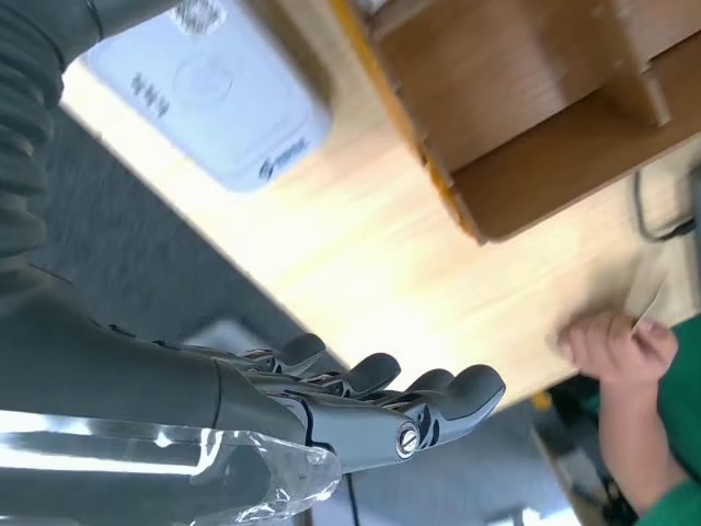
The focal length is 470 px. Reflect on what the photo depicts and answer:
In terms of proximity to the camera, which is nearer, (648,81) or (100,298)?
(648,81)

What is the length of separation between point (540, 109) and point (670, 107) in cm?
6.2

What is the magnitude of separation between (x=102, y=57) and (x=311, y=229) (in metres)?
0.18

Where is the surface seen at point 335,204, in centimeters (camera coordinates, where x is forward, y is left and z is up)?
(37.0, 1.1, 4.6)

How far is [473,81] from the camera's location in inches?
10.01

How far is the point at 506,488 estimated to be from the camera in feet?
9.70

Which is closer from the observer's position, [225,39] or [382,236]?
[225,39]

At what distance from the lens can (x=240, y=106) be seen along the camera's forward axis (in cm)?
27.7

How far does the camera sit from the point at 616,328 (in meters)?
0.50

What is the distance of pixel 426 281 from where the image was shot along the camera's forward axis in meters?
0.44

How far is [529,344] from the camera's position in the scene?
1.782 ft

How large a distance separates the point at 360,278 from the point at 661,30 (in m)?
0.27

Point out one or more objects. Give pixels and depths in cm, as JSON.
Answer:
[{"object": "thin card", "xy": [650, 308], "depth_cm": 54.9}]

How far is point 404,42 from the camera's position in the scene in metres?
0.24

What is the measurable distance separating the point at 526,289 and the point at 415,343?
0.415 ft

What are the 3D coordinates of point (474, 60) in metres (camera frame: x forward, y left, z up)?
(0.250, -0.066, 0.107)

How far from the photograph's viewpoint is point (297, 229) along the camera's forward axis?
0.38m

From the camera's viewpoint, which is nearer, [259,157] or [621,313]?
[259,157]
